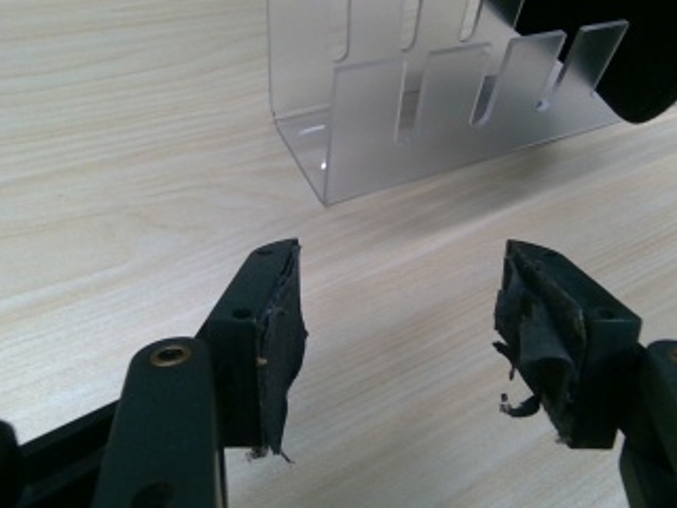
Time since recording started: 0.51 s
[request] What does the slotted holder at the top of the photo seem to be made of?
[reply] Clear or frosted plastic
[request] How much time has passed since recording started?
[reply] 0.51 s have passed since recording started.
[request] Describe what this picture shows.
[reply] A black gripper with worn, peeling pads is held over a light wood-grain surface, with a translucent slotted holder and a dark object beyond it.
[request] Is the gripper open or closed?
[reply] The gripper is open.
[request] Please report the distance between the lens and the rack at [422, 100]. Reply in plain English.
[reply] Around 7.0 inches.
